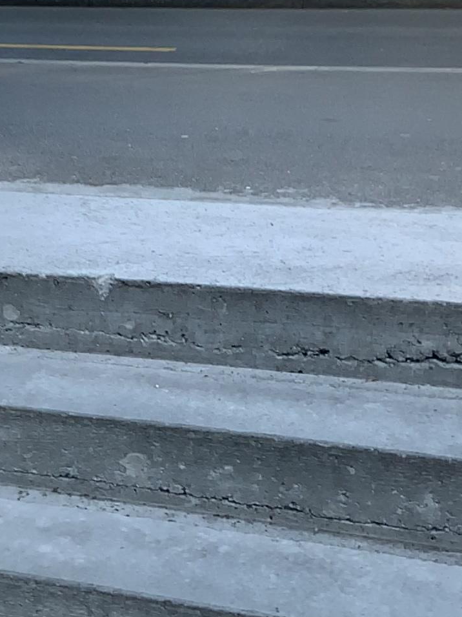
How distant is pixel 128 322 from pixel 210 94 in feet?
7.64

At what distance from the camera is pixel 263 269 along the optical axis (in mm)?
2080

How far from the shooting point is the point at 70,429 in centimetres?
187

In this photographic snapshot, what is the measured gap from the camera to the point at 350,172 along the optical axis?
3.01 metres

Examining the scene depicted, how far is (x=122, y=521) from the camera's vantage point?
1.77 metres

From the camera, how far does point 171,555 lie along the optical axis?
1683mm

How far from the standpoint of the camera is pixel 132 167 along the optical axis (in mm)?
2957

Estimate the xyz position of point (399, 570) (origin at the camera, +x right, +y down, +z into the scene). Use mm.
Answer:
(268, 418, 1663)

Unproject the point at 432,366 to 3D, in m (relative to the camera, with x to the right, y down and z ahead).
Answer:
(0.37, 0.11, 1.94)

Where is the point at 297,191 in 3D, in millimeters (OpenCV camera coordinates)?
(173, -308, 2729)

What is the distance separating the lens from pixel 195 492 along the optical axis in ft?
5.96

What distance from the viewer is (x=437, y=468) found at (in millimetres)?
1746

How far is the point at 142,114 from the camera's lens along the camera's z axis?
377 centimetres
